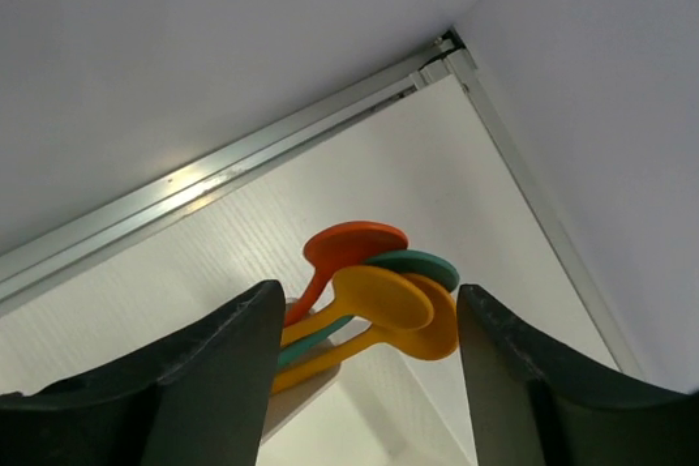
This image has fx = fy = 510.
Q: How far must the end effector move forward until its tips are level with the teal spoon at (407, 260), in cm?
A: 3 cm.
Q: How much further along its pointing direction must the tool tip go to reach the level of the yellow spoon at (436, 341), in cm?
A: 2 cm.
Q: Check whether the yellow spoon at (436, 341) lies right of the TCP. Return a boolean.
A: True
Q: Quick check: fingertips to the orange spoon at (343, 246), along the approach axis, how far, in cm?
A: 4 cm.
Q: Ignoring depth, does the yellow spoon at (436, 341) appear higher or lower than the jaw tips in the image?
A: Lower.
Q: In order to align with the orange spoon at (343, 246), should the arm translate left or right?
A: Left.
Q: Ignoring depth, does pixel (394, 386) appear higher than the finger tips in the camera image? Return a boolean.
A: False.
